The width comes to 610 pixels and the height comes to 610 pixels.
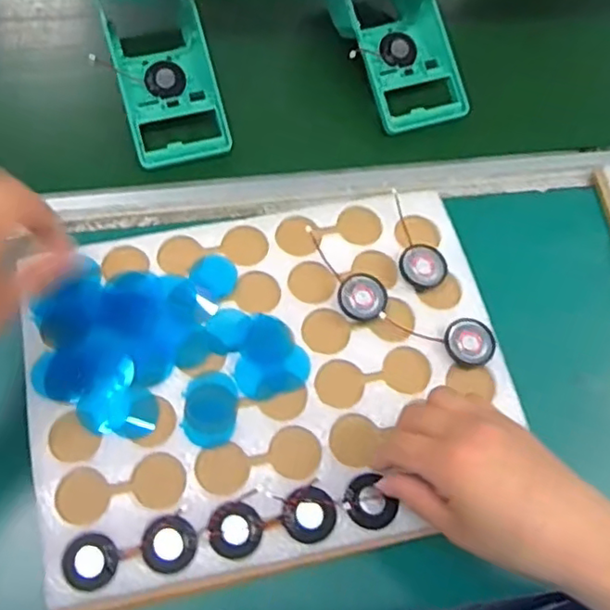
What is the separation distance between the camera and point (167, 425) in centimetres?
37.6

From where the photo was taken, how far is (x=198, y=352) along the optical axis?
39.9 centimetres

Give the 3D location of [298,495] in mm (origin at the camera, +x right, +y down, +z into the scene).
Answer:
(-4, 121, 369)

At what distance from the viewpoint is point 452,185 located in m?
0.52

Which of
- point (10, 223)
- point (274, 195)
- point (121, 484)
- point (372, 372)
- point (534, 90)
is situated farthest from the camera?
point (534, 90)

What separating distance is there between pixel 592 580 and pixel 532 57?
0.65m

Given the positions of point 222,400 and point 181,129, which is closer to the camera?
point 222,400

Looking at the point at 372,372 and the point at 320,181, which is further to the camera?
the point at 320,181

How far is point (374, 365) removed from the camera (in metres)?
0.41

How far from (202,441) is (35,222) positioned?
168 millimetres

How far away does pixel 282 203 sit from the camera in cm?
49.2

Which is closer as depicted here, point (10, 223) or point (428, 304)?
point (10, 223)

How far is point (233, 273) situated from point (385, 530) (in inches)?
7.98

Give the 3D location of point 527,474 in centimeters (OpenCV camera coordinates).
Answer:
(10.8, 8.4, 29.5)

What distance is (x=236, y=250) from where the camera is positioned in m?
0.44

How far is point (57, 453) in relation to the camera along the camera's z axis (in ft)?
1.19

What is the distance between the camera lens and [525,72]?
75.5 centimetres

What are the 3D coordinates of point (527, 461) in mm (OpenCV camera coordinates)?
(111, 79, 302)

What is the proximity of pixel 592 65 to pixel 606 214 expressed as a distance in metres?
0.30

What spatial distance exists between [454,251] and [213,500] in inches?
10.03

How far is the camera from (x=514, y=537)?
0.28 m

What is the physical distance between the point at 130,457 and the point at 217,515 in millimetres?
68

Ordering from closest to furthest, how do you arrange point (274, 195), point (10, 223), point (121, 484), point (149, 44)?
point (10, 223), point (121, 484), point (274, 195), point (149, 44)
